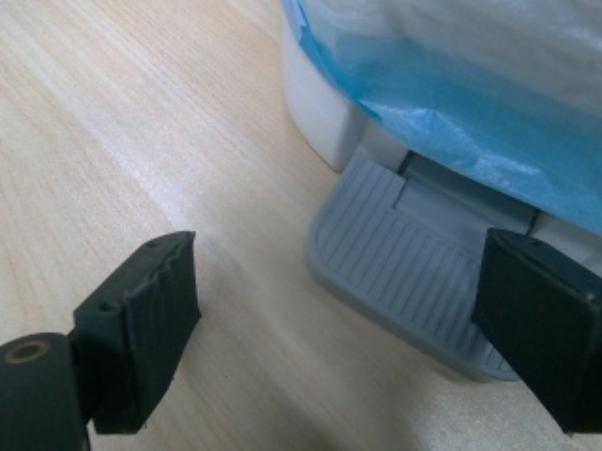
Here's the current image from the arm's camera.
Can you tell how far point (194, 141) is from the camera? Depth: 0.133 m.
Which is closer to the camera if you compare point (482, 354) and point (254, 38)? Point (482, 354), it seems.
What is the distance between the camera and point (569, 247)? Roughly 0.089 m from the viewpoint.
